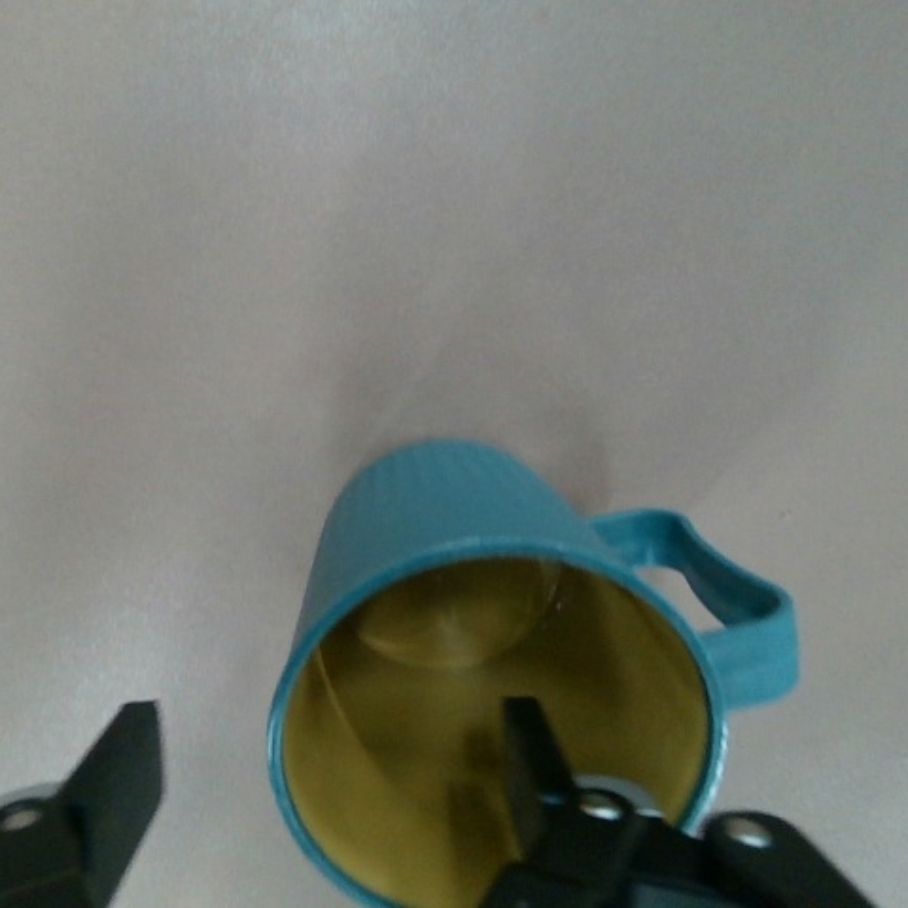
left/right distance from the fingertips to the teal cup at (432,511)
0.022 meters to the right.

